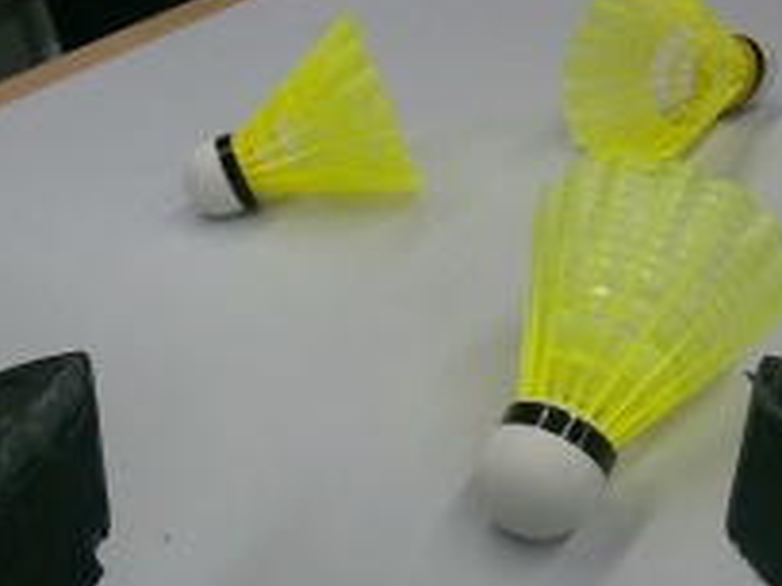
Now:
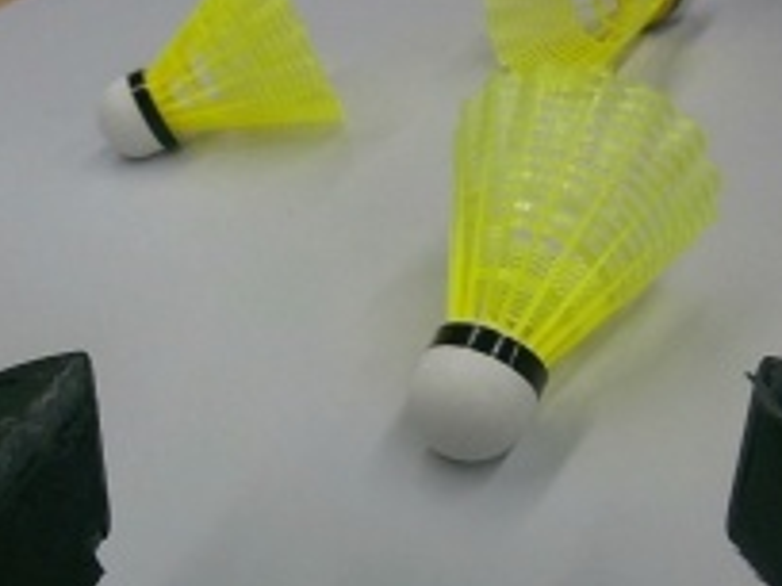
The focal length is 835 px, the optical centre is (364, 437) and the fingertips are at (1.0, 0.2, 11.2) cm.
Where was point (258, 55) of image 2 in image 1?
[342, 126]
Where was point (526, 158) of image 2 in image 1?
[605, 245]
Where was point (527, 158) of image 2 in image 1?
[606, 245]
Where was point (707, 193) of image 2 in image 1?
out of view
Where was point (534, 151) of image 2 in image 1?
[614, 238]
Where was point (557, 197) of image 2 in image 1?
[635, 284]
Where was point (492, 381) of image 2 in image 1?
[561, 461]
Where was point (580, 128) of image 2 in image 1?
[661, 219]
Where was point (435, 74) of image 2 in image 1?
[510, 147]
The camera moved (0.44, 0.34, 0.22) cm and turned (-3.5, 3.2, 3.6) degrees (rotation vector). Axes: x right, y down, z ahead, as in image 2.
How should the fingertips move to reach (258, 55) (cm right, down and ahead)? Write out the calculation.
Match in image 1: (342, 126)
Lens distortion: small
Without the rotation = (342, 126) rotated by (3.5, -3.2, -3.6) degrees = (272, 69)
Disparity in x = 272 - 258 = 14 px
Pixels from centre = 272 - 364 = -92 px
Depth = (focal length * move right - pixels from centre * move ahead) / disparity = (835 * 0.44 - (-92) * 0.22) / 14 = (367.4 - (-20.24)) / 14 = 387.64 / 14 = 27.7 cm
Right of the camera = (x - centre x) * depth / focal length = (258 - 364) * 27.7 / 835 = -3.5 cm
Down from the camera = (y - centre y) * depth / focal length = (55 - 437) * 27.7 / 835 = -12.7 cm
Offset = (right, down, depth) - fingertips = (-3.5, -12.7, 27.7) - (1.0, 0.2, 11.2) = (-4.5, -12.9, 16.5) cm
Between the fingers? no
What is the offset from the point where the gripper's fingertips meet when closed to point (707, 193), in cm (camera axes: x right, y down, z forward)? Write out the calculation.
Match in image 1: out of view, so can't triangulate
Estimated depth ~ 19.7 cm
Right of the camera = (x - centre x) * depth / focal length = (707 - 364) * 19.7 / 835 = 8.1 cm
Down from the camera = (y - centre y) * depth / focal length = (193 - 437) * 19.7 / 835 = -5.8 cm
Offset = (right, down, depth) - fingertips = (8.1, -5.8, 19.7) - (1.0, 0.2, 11.2) = (7.1, -6.0, 8.5) cm
Between the fingers? no
